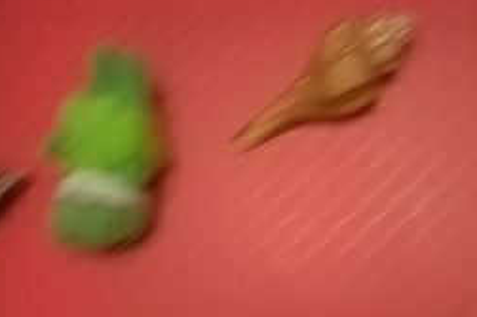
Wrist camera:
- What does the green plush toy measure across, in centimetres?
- About 4.5 centimetres
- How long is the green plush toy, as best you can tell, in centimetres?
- About 7.7 centimetres
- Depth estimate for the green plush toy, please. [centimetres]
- About 23.9 centimetres
